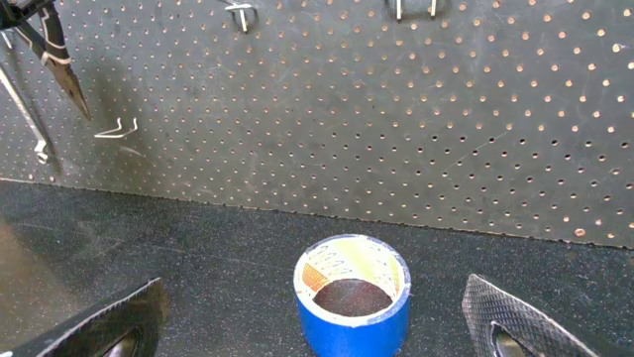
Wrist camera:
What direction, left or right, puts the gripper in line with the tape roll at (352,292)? I'd say right.
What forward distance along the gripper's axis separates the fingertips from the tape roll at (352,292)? It's 14.1 centimeters.
